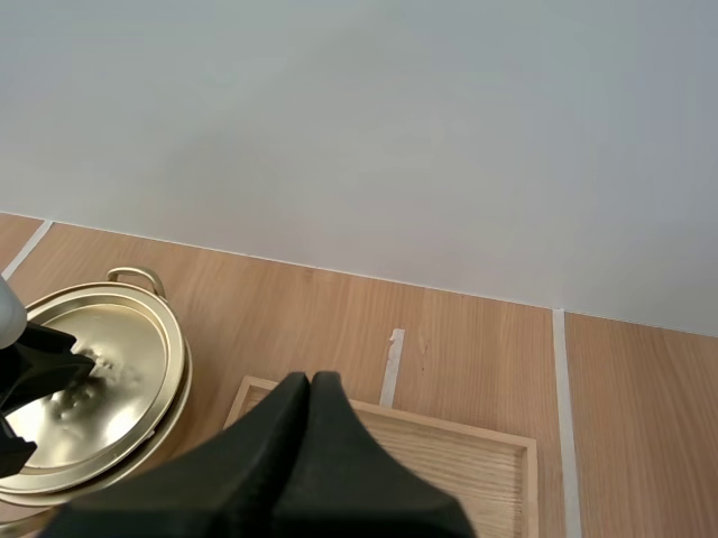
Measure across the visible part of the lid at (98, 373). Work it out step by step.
Physical size ≈ 17.5 cm
Edge pixels: (77, 483), (119, 267)
Size in the image = sqrt((119 - 77)^2 + (483 - 267)^2) = 220 px
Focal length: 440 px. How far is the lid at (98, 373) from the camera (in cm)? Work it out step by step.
Distance = focal length * physical size / size in the image = 440 * 17.5 / 220 = 35.0 cm
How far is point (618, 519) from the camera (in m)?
0.347
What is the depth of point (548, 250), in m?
0.399
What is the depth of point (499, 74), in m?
0.281
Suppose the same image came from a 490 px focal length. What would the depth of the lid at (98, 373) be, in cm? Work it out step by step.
Distance = focal length * physical size / size in the image = 490 * 17.5 / 220 = 39.0 cm
